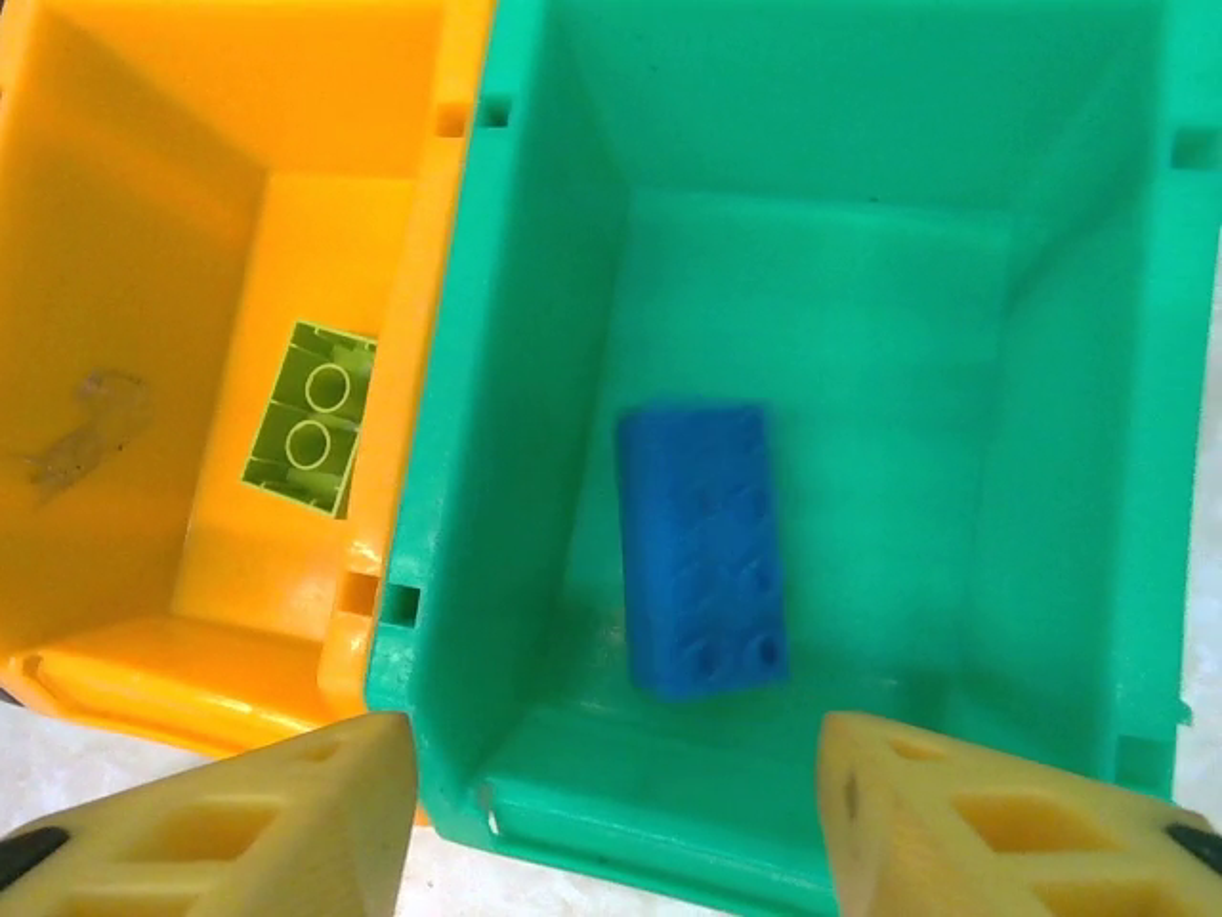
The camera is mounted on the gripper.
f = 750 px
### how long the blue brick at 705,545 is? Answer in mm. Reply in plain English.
I'd say 64 millimeters.

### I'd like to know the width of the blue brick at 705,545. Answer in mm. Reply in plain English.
Approximately 36 millimeters.

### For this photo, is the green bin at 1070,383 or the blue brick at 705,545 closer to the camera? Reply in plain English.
The green bin is closest.

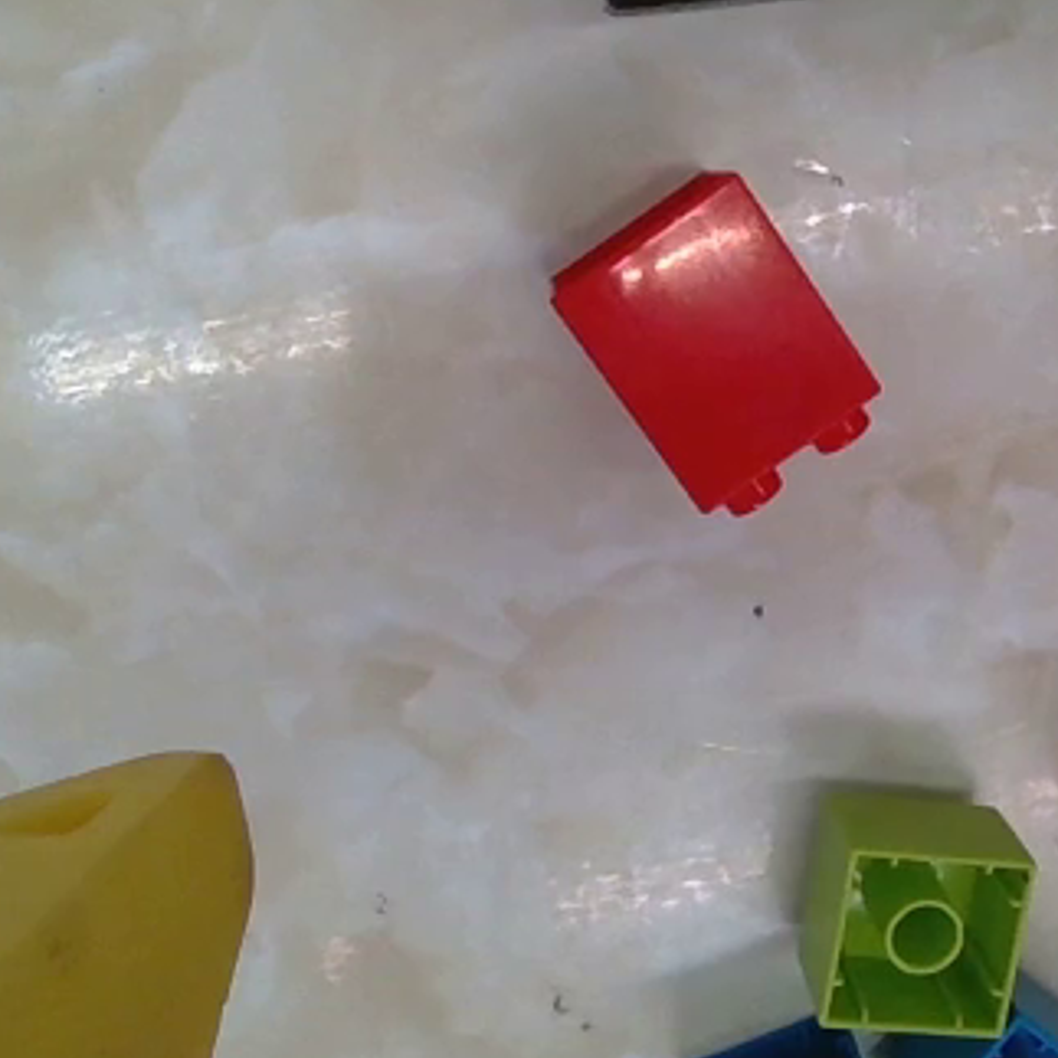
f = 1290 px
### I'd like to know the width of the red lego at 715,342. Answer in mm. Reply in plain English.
Approximately 31 millimeters.

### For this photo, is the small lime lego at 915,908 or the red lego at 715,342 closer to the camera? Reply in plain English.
The red lego is closest.

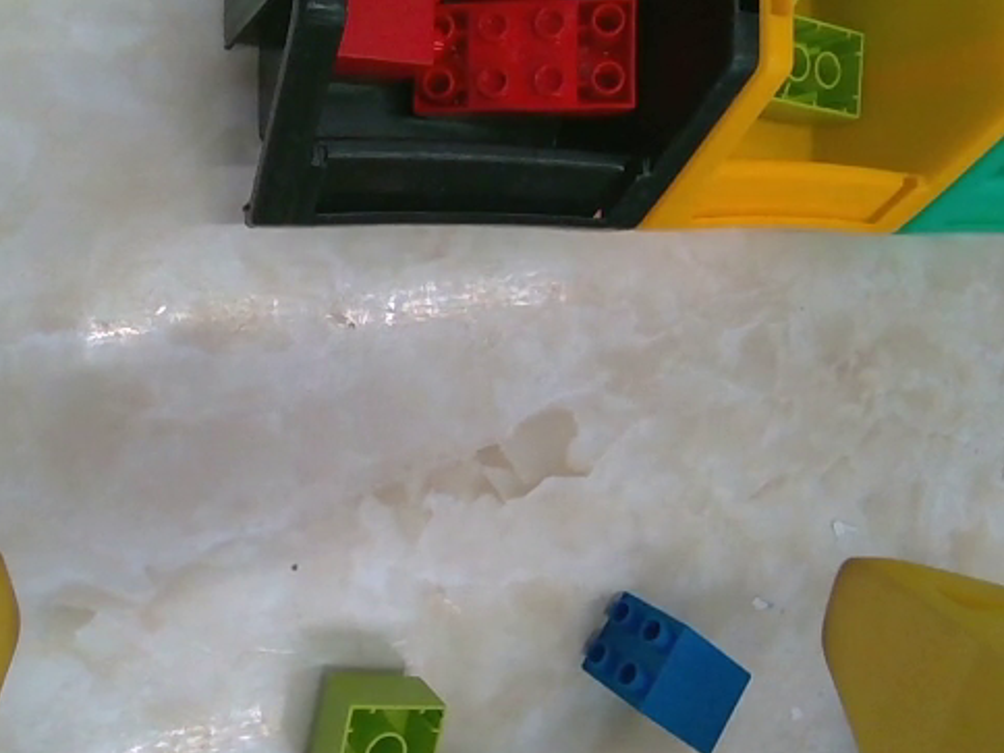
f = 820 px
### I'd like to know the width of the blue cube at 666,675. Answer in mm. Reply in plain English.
Approximately 31 millimeters.

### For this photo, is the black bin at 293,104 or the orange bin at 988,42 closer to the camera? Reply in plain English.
The black bin is closest.

